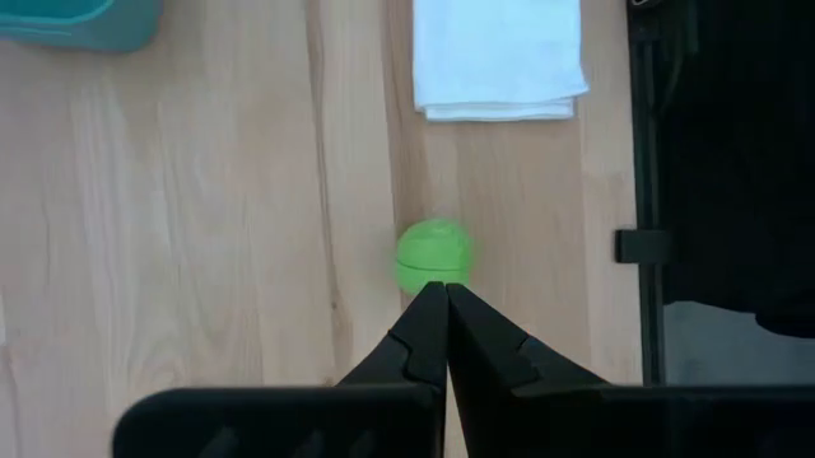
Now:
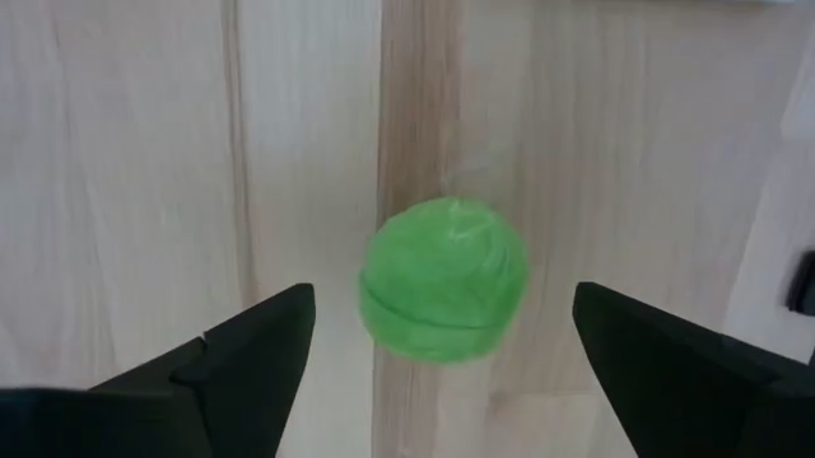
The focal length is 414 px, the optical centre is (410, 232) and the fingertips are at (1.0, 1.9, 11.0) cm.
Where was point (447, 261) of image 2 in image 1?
[435, 240]
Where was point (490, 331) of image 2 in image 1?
[459, 272]
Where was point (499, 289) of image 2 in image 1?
[459, 252]
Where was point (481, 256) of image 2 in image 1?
[450, 237]
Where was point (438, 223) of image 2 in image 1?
[428, 226]
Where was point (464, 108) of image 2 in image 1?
[431, 177]
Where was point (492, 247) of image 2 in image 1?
[454, 234]
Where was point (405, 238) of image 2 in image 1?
[415, 234]
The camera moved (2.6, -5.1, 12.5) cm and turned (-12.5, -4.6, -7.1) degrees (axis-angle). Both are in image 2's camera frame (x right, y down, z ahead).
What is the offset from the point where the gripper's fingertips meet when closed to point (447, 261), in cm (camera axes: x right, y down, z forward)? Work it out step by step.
Same point in image 1: (435, 240)
Lens distortion: small
Without the rotation = (435, 240) rotated by (12.5, 4.6, 7.1) degrees = (474, 154)
Disparity in y = 154 - 261 = -107 px
Pixels from centre = 154 - 232 = -78 px
Depth = (focal length · move down - pixels from centre · move ahead) / disparity = (414 · (-5.1) - (-78) · 12.5) / (-107) = (-2111.4 - (-975)) / (-107) = -1136.4 / (-107) = 10.6 cm
Right of the camera = (x - centre x) · depth / focal length = (447 - 410) · 10.6 / 414 = 0.9 cm
Down from the camera = (y - centre y) · depth / focal length = (261 - 232) · 10.6 / 414 = 0.7 cm
From the fingertips = (right, down, depth) - fingertips = (0.9, 0.7, 10.6) - (1.0, 1.9, 11.0) = (-0.1, -1.2, -0.4) cm
Would closing now pinch that exact spot? maybe
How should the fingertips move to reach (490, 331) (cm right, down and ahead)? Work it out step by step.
Same point in image 1: (459, 272)
Lens distortion: small
Without the rotation = (459, 272) rotated by (12.5, 4.6, 7.1) degrees = (493, 189)
Disparity in y = 189 - 331 = -142 px
Pixels from centre = 189 - 232 = -43 px
Depth = (focal length · move down - pixels from centre · move ahead) / disparity = (414 · (-5.1) - (-43) · 12.5) / (-142) = (-2111.4 - (-537.5)) / (-142) = -1573.9 / (-142) = 11.1 cm
Right of the camera = (x - centre x) · depth / focal length = (490 - 410) · 11.1 / 414 = 2.1 cm
Down from the camera = (y - centre y) · depth / focal length = (331 - 232) · 11.1 / 414 = 2.7 cm
From the fingertips = (right, down, depth) - fingertips = (2.1, 2.7, 11.1) - (1.0, 1.9, 11.0) = (1.1, 0.8, 0.1) cm
Would closing now pinch that exact spot? yes
